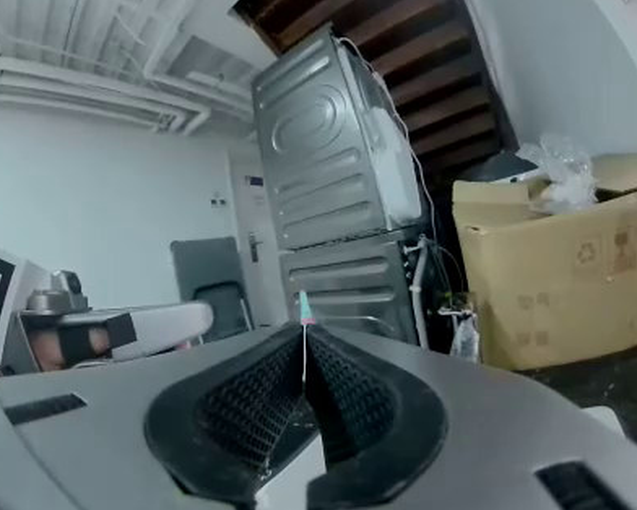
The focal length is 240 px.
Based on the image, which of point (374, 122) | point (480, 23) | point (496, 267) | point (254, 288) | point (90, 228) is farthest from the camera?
point (254, 288)

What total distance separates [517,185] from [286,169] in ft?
2.749

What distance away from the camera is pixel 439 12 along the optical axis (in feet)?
3.069

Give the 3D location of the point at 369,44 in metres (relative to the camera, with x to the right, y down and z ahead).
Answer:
(0.344, -1.331, 1.195)

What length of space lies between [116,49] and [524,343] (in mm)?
2596

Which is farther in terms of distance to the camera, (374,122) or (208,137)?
(208,137)

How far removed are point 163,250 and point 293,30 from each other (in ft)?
6.565

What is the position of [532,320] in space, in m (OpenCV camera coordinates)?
(0.352, 0.127, 0.342)

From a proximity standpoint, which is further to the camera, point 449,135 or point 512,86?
point 449,135

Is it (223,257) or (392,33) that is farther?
(223,257)

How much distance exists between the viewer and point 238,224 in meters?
2.504

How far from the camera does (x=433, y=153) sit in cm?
188.9

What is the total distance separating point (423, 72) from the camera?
1363 millimetres

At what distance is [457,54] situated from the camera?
3.887ft

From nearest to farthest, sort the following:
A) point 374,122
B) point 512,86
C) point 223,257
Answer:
point 374,122 → point 512,86 → point 223,257

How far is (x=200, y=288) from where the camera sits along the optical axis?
1.924 m

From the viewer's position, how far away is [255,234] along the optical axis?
267.2 cm

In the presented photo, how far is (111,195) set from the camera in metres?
1.583

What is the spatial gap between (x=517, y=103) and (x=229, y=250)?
2.596m

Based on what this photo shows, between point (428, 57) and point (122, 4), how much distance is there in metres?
2.055

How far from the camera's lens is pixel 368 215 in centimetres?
75.4

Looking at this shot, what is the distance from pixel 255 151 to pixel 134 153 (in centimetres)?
139.9

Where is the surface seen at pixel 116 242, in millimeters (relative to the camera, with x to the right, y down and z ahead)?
(-1580, -25, 1620)
